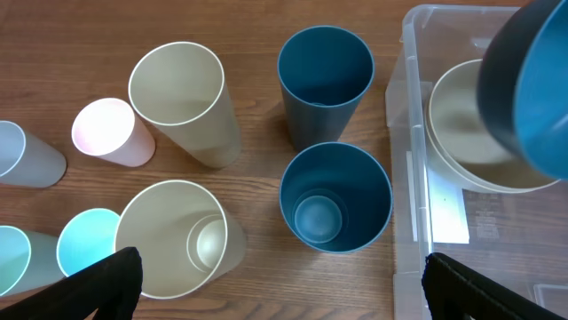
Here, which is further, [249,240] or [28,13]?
[28,13]

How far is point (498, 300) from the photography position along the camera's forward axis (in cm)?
6.4

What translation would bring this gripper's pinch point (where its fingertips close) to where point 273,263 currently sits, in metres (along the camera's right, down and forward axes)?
(-0.014, 0.099, 0.277)

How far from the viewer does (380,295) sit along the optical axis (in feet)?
1.17

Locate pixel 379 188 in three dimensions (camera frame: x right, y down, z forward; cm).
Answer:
(8.1, 2.4, 24.9)

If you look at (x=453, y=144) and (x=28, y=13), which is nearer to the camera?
(x=453, y=144)

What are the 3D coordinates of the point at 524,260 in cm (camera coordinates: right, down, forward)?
(30.5, 12.7, 36.3)

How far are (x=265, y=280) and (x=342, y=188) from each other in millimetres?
153

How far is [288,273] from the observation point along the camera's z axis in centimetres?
36.8

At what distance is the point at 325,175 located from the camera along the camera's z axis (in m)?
0.32

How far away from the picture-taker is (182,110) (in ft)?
1.18

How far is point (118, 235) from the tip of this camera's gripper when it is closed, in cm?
18.4

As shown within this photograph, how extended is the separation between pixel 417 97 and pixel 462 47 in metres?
0.15

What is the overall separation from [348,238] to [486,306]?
0.781ft

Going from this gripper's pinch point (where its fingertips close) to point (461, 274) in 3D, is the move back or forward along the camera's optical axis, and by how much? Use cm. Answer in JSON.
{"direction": "back", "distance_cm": 1.8}

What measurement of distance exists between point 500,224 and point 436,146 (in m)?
0.17

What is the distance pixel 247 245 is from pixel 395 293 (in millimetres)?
194

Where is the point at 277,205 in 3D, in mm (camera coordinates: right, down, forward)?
(-11, 61, 395)

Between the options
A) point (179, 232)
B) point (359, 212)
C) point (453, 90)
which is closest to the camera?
point (359, 212)

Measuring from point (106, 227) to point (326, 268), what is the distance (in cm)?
27.4

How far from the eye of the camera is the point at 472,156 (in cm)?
39.4

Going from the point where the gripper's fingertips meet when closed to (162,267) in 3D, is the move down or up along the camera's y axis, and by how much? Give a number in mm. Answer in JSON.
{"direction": "down", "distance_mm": 69}

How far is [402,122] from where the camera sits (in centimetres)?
35.1

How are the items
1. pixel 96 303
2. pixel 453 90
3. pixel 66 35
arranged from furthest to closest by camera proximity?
pixel 66 35, pixel 453 90, pixel 96 303

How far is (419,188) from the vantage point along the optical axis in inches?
10.74

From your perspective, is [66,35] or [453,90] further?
[66,35]

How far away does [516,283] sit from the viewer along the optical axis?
1.167 feet
